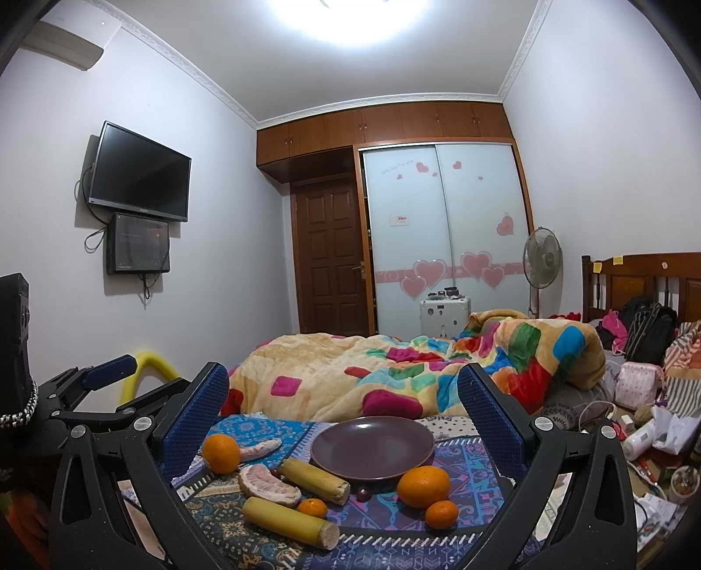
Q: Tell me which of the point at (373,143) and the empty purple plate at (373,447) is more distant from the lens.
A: the point at (373,143)
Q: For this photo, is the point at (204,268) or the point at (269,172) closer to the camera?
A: the point at (204,268)
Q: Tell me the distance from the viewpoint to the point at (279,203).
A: roughly 302 cm
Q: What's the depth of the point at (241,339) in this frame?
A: roughly 211 cm
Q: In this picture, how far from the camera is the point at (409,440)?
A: roughly 39 cm
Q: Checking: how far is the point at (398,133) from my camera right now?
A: roughly 215 cm
